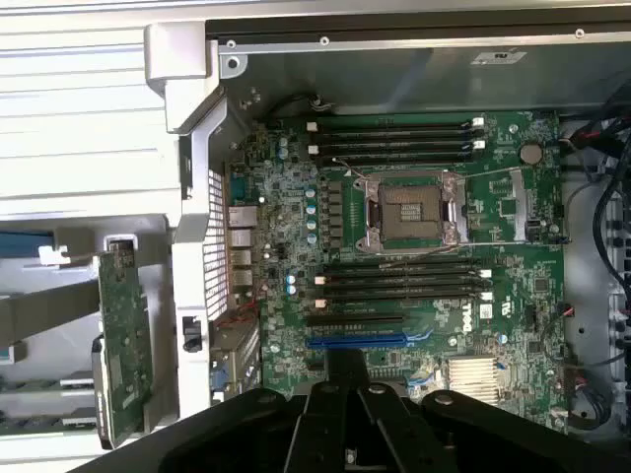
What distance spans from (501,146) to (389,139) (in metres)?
0.10

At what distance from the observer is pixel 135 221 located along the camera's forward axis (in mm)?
374

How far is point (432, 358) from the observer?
36.0 cm

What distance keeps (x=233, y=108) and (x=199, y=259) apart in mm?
99

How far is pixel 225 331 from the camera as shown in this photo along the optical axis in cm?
28.9

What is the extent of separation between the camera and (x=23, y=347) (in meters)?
0.37

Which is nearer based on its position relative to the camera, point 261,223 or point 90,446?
point 261,223

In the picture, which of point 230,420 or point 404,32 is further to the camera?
point 404,32

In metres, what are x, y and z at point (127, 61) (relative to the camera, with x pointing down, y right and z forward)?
(-0.177, -0.184, 0.378)

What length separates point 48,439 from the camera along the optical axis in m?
0.38

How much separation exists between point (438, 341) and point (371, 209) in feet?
0.45

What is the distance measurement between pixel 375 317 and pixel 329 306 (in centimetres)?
4.2

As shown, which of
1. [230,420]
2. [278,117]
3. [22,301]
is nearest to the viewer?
[230,420]

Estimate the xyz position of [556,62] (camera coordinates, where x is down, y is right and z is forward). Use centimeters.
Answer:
(-11.3, 15.3, 24.3)

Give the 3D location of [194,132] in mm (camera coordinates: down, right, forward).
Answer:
(-63, -69, 223)

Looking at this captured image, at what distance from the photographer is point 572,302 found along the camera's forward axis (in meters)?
0.36

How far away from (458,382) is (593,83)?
0.27 metres

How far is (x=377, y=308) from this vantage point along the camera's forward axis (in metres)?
0.36

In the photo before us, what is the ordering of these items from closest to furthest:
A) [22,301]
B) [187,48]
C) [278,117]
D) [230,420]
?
[230,420] → [187,48] → [22,301] → [278,117]

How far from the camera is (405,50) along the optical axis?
215 millimetres

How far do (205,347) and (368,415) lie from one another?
13.7 cm

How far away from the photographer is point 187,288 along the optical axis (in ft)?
0.68

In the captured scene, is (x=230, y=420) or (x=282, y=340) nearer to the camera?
(x=230, y=420)
